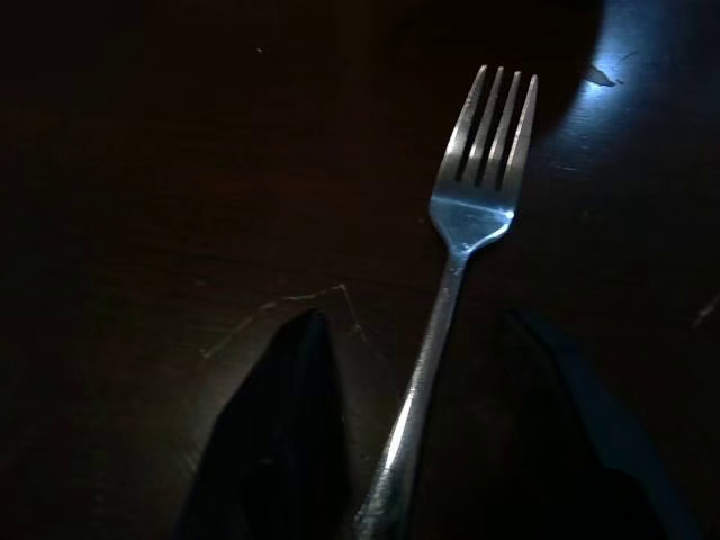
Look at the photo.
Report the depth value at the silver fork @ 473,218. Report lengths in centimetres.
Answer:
~11.3 cm
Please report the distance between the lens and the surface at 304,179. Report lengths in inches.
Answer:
~4.8 in
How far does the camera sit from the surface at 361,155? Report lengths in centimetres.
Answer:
~12.6 cm
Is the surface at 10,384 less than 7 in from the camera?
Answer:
Yes
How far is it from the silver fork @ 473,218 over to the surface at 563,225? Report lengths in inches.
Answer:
~1.0 in
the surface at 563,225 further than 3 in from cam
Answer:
Yes
